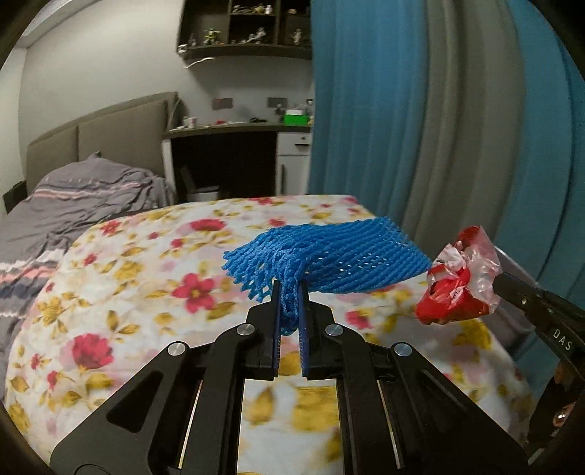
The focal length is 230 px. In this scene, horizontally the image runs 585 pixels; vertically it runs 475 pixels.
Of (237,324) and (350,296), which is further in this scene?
(350,296)

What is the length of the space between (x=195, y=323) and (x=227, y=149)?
55.46 inches

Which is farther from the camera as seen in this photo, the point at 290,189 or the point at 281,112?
the point at 281,112

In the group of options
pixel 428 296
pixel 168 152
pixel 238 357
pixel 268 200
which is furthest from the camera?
pixel 168 152

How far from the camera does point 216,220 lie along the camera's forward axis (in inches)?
19.61

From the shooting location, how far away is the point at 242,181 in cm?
153.1

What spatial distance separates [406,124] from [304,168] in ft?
3.08

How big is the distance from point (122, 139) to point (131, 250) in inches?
57.04

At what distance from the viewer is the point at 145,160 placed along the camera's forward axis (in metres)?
1.30

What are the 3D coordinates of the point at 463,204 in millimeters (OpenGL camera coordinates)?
(449, 73, -447)

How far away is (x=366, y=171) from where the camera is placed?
814 millimetres

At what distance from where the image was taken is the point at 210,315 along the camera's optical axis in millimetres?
268

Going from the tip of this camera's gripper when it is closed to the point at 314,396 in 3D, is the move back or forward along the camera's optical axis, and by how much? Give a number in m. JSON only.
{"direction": "forward", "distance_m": 0.052}

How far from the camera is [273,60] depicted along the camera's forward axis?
1.47m

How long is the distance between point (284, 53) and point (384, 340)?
76.89 inches

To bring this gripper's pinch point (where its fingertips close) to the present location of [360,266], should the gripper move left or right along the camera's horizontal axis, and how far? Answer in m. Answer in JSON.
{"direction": "right", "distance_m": 0.047}

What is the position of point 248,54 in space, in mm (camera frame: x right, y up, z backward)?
(-335, 1446, -1359)

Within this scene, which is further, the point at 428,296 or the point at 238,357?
the point at 428,296

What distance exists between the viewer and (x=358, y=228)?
0.18 metres

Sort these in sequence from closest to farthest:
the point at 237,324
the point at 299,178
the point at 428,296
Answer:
the point at 428,296 < the point at 237,324 < the point at 299,178

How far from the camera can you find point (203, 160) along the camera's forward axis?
1.49m

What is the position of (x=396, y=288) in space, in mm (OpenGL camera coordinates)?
(175, -91, -328)

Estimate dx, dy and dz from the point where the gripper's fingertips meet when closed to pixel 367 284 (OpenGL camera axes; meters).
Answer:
(0.051, 0.001, -0.007)

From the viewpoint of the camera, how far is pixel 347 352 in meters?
0.06

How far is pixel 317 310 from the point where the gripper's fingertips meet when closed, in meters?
0.04

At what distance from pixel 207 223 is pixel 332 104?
93.0 centimetres

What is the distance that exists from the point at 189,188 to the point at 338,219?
1321mm
